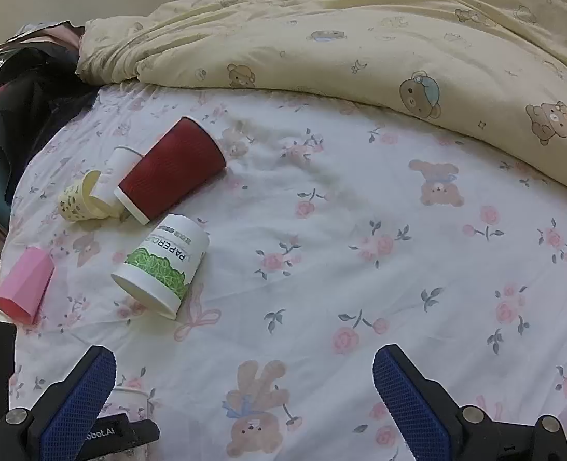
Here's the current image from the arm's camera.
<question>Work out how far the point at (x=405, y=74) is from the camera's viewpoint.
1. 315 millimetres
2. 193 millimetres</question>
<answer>1</answer>
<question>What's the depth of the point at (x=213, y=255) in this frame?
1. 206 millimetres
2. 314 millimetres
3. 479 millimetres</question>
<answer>2</answer>
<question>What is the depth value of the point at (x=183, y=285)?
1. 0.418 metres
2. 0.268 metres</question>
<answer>2</answer>
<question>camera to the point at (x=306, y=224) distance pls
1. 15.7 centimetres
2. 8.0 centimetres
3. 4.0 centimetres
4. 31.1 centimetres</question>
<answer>4</answer>
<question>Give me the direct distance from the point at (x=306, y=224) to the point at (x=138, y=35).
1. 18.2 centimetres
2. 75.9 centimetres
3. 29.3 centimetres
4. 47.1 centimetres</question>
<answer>2</answer>
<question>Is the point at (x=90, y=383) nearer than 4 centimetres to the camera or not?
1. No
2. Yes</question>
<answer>1</answer>
